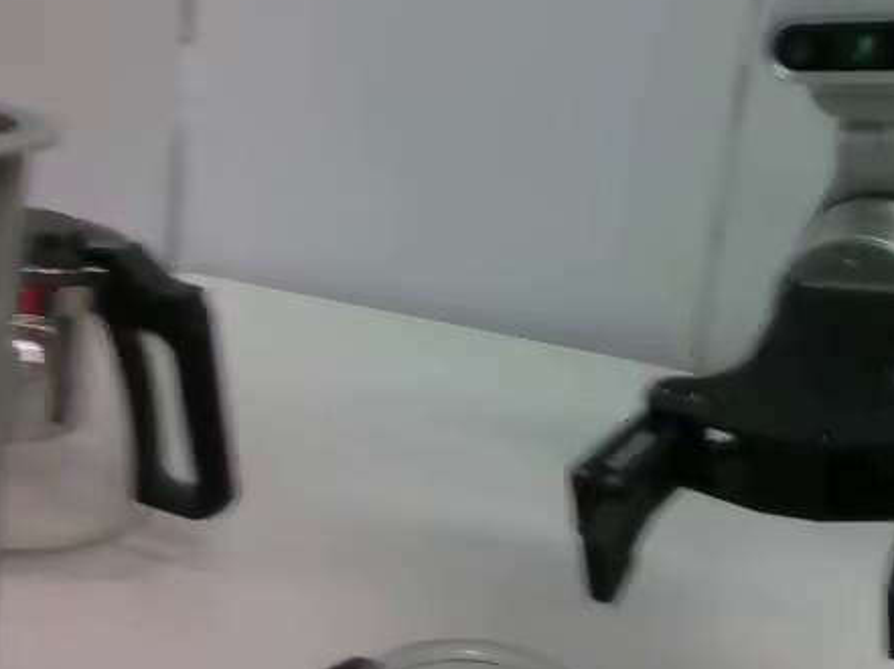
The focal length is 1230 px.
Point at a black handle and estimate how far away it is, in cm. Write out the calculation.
Location: (142, 299)
Edge pixels: (138, 246), (196, 518)
Size in the image = √((196 - 138)² + (518 - 246)²) = 278 px
True size ≈ 11.0 cm
Distance from the camera = focal length · true size / size in the image = 1230 · 11.0 / 278 = 48.7 cm
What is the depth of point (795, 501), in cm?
36.5
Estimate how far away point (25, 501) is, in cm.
51.7
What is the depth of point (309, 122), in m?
0.873
